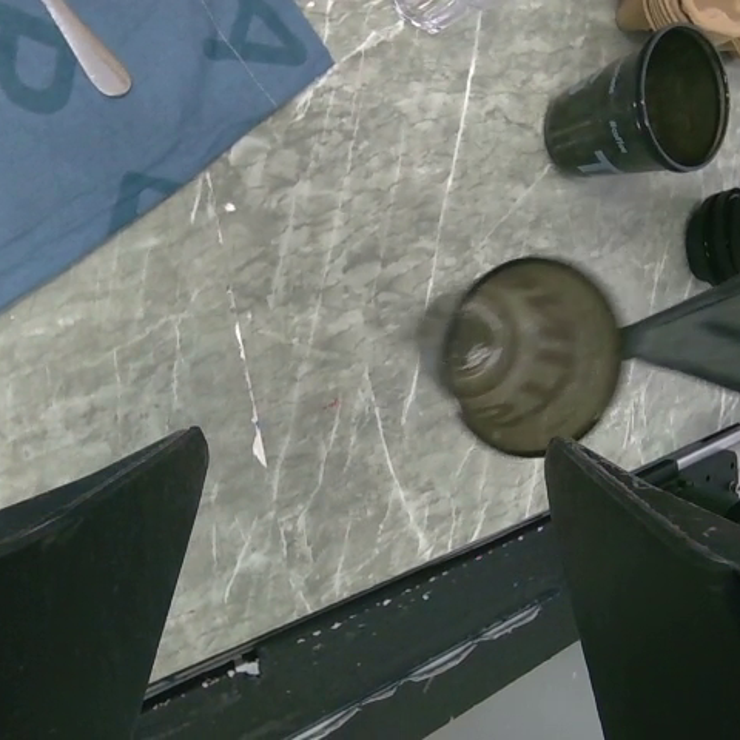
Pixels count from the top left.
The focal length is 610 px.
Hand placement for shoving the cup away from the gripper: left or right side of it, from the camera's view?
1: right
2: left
2
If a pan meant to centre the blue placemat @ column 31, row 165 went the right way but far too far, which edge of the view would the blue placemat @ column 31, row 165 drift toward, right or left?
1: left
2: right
2
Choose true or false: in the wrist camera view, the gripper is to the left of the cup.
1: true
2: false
1
